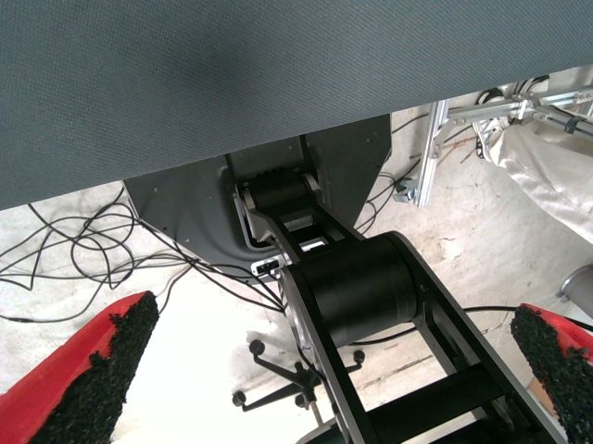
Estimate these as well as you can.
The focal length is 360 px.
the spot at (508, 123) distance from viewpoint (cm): 144.4
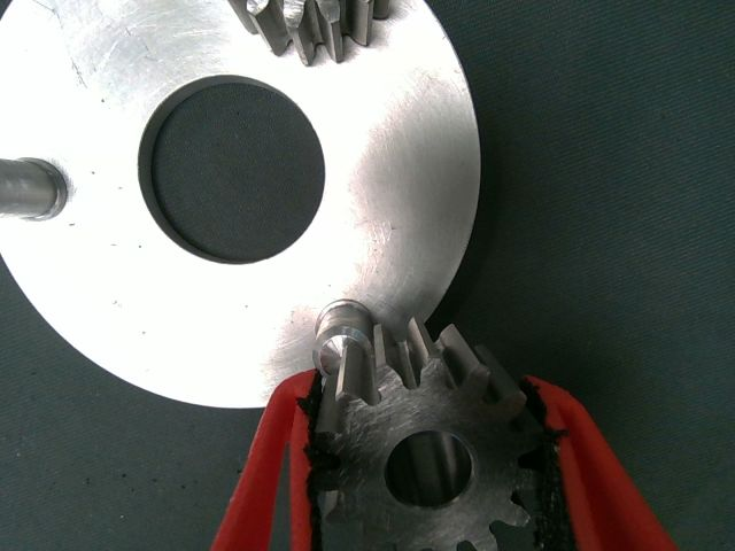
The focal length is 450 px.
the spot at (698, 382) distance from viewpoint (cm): 14.3
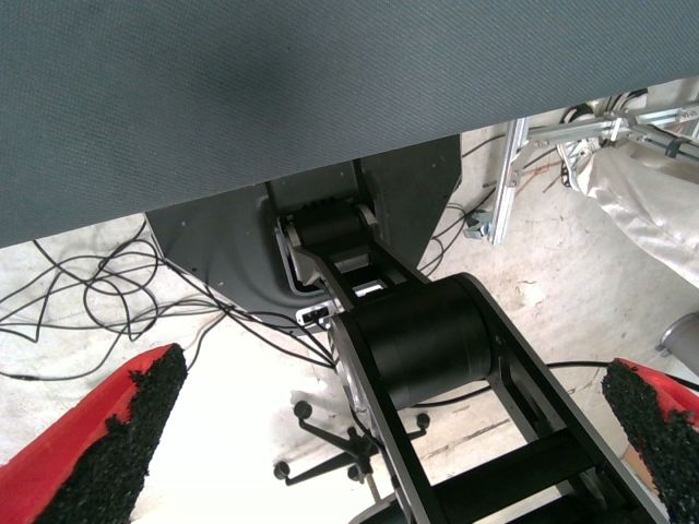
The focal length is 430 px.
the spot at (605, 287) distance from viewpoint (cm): 195.8
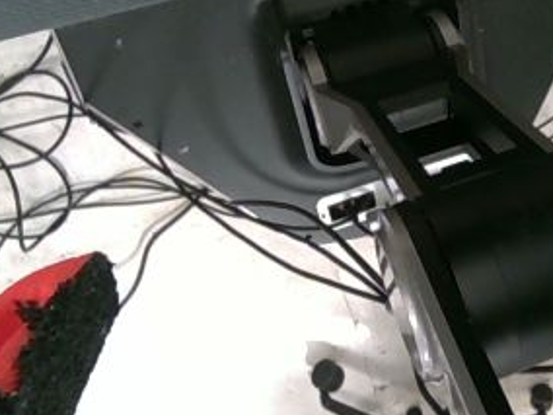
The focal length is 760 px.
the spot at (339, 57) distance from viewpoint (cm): 79.8
